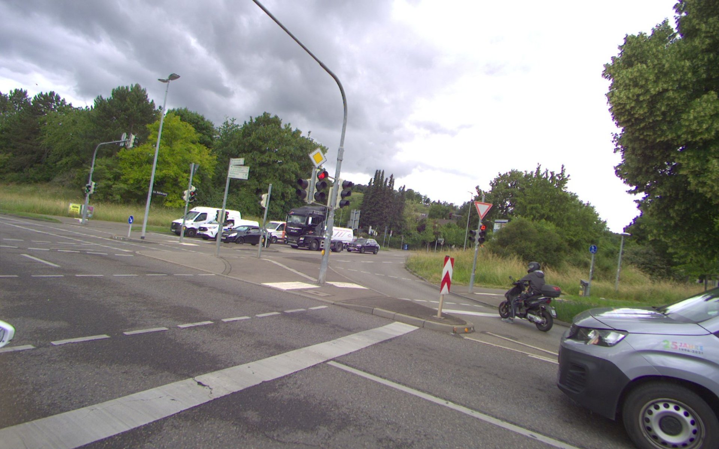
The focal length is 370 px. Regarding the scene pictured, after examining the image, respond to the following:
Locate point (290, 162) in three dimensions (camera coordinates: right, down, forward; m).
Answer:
(-10.73, -10.54, 56.09)

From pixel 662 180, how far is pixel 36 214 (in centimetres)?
3991

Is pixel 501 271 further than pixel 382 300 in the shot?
Yes

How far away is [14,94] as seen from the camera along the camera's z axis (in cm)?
6802

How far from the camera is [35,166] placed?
52603 mm

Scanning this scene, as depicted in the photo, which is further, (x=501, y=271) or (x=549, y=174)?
(x=549, y=174)

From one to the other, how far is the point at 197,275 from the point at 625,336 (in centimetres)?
919

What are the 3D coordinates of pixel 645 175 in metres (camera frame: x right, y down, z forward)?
(9.01, -1.81, 11.72)

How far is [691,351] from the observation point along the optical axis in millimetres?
3078

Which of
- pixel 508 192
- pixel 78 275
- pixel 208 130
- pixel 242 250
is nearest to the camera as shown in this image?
pixel 78 275

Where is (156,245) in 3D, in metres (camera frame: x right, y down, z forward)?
(-9.69, 0.49, 17.47)

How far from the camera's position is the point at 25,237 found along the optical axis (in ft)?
44.4

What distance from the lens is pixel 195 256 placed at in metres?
14.1

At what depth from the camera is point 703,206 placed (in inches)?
402

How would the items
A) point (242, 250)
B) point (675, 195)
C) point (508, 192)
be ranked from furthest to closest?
point (508, 192) > point (242, 250) > point (675, 195)

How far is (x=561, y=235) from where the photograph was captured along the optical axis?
29.8 m

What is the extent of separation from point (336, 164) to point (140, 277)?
5.87 meters

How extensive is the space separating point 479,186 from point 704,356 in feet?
138

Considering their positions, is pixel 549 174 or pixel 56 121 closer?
pixel 549 174

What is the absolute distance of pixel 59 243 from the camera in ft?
42.3

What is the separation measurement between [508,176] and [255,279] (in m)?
39.3

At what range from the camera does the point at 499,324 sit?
8994 millimetres

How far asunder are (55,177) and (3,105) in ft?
93.1
